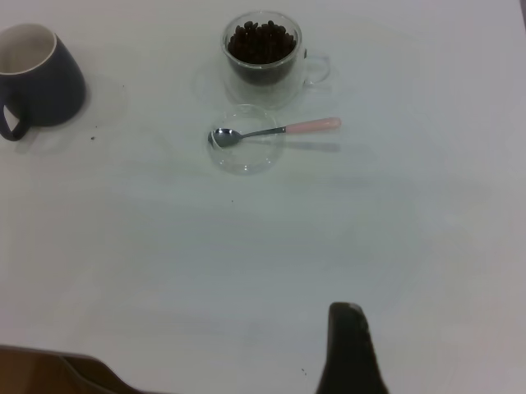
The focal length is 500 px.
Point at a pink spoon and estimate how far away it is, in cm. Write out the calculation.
Position in the image: (225, 137)
Edge pixels: (208, 139), (339, 126)
Size in the image = sqrt((339 - 208)^2 + (139 - 126)^2) = 132 px
Actual size ≈ 14.9 cm
Distance from the camera = focal length * actual size / size in the image = 500 * 14.9 / 132 = 56.4 cm
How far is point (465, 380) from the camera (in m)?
0.438
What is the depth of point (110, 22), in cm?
66.0
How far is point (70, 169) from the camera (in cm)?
55.5
